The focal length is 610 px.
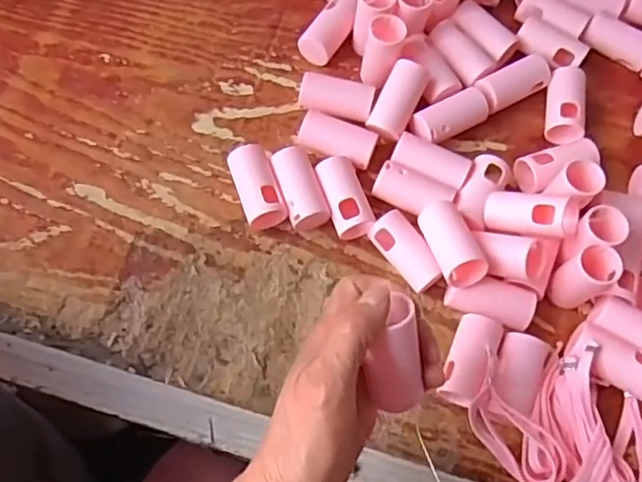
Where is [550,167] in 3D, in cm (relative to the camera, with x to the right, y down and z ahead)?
(18.3, -5.9, 48.8)

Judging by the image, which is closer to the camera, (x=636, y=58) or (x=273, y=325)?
(x=273, y=325)

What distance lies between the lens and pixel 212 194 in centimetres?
49.7

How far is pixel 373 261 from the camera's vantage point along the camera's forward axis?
18.93 inches

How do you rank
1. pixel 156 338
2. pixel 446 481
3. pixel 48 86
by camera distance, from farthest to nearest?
pixel 48 86 > pixel 156 338 > pixel 446 481

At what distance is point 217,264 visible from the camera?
18.68 inches

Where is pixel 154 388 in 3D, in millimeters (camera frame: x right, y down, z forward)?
(-113, 100, 415)

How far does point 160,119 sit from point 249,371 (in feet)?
0.749

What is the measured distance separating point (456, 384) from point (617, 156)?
0.879 ft

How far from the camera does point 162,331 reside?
0.452 metres

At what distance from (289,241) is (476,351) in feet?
0.541

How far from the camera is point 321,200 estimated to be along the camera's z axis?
473mm

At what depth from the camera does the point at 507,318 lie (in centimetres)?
45.4

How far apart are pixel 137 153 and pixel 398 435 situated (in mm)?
305

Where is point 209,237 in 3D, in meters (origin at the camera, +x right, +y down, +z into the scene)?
(-0.088, -0.002, 0.483)

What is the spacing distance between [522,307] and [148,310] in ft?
0.911

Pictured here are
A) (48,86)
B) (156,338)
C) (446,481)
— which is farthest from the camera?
(48,86)

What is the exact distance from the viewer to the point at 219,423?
411 mm

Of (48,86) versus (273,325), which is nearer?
(273,325)

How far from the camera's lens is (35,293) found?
456 mm

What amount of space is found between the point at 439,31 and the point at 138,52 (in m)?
0.268

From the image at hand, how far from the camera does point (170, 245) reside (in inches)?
18.79

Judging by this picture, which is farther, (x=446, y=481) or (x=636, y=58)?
(x=636, y=58)
